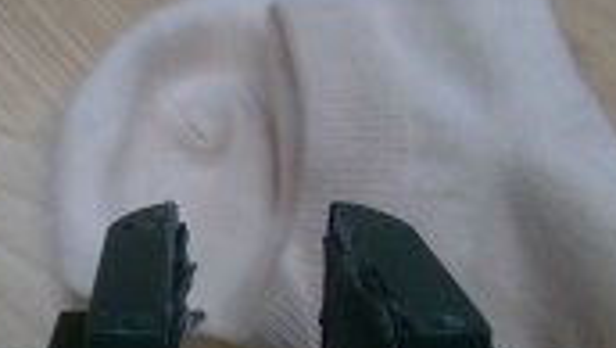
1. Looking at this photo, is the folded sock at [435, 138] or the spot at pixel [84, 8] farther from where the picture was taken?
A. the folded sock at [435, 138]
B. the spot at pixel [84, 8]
B
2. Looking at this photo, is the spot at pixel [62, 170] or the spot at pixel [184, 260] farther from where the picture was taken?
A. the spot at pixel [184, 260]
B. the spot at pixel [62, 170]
B
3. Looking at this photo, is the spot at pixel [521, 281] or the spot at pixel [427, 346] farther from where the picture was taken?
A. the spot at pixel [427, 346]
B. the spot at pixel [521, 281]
B
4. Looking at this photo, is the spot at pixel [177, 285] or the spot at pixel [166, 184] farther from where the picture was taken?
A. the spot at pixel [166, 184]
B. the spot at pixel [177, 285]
A
